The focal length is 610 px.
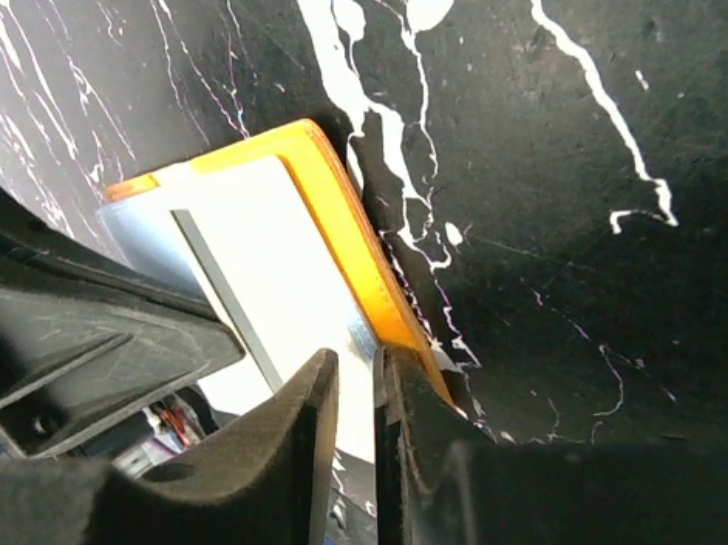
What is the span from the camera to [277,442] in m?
0.085

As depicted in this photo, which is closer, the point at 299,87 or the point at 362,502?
the point at 299,87

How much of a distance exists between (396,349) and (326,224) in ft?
0.106

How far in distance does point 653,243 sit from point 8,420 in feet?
0.648

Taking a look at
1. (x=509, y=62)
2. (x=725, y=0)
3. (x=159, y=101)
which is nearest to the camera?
(x=725, y=0)

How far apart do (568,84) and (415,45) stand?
0.092 feet

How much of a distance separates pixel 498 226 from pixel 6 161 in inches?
15.88

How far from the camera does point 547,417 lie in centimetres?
12.4

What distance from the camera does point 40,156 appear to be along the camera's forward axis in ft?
1.087

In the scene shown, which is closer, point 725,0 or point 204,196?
point 725,0

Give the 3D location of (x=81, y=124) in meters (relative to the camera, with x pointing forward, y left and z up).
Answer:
(0.250, 0.114, 0.060)

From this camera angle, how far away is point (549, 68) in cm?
8.4

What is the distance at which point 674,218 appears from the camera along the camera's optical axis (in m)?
0.081

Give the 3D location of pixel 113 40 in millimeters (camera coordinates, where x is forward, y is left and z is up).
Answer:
(186, 75, 69)

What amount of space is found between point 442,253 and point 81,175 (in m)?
0.230

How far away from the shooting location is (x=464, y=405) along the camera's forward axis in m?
0.145

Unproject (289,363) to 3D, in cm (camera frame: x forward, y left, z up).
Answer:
(18.7, 2.3, -2.8)

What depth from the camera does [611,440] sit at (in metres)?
0.113

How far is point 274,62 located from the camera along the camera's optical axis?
0.429ft

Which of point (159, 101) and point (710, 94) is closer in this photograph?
point (710, 94)

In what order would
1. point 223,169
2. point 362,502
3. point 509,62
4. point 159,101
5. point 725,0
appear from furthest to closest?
point 362,502, point 159,101, point 223,169, point 509,62, point 725,0

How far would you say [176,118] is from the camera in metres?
0.181

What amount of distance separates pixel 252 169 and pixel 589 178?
0.083 metres
